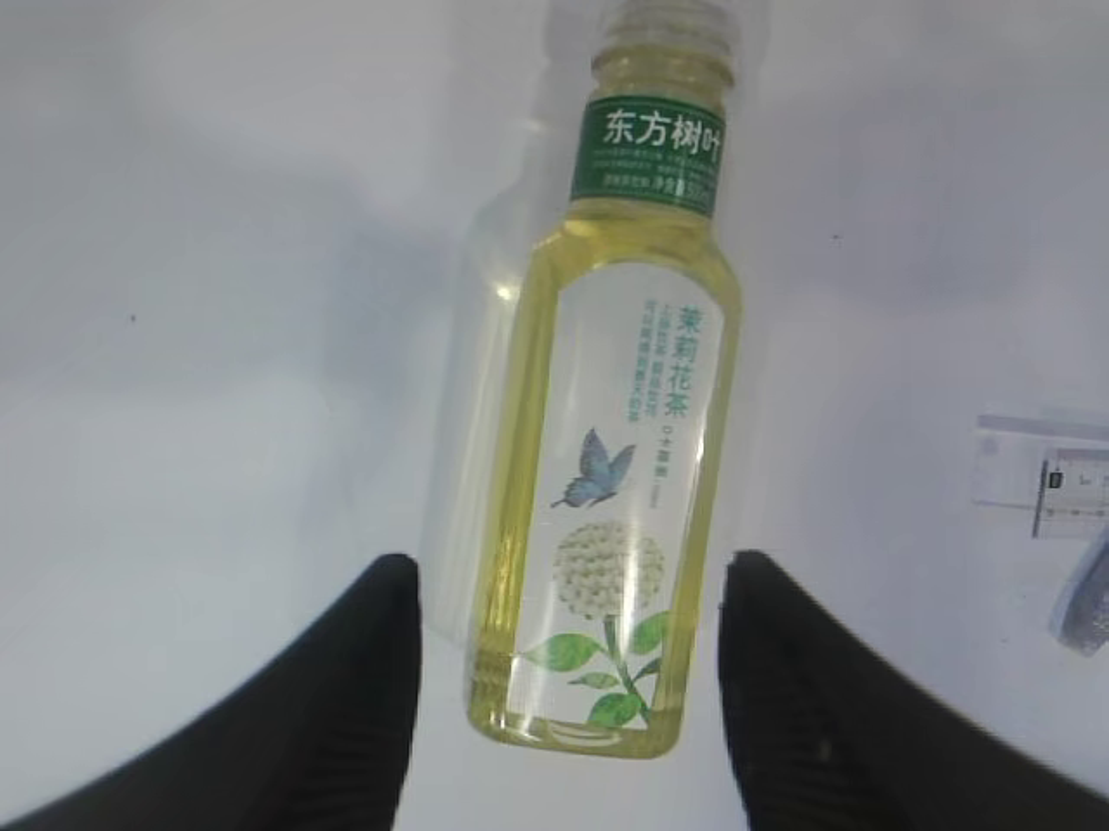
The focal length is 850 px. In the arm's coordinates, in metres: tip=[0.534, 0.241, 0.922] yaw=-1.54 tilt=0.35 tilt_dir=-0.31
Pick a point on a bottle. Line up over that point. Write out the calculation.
Bottle: pixel (626, 333)
Where the gripper would land: (518, 494)
Error right in the picture ~ 0.026 m
Error up in the picture ~ 0.041 m
Picture right, in the arm's axes = (cos(yaw), sin(yaw)) = (cos(-1.54), sin(-1.54)) = (0.031, -1.000)
Picture up, in the arm's axes = (-sin(yaw), cos(yaw)) = (1.000, 0.031)
Move = error right * picture right + error up * picture up = 0.026 * (0.031, -1.000) + 0.041 * (1.000, 0.031) = (0.042, -0.025) m
Target = tip + move = (0.534, 0.241) + (0.042, -0.025) = (0.576, 0.216) m
Length of the move = sqrt(0.042**2 + (-0.025)**2) = 0.049 m
Lined up before the move (within 0.02 m)? 0.049 >= 0.02, so no
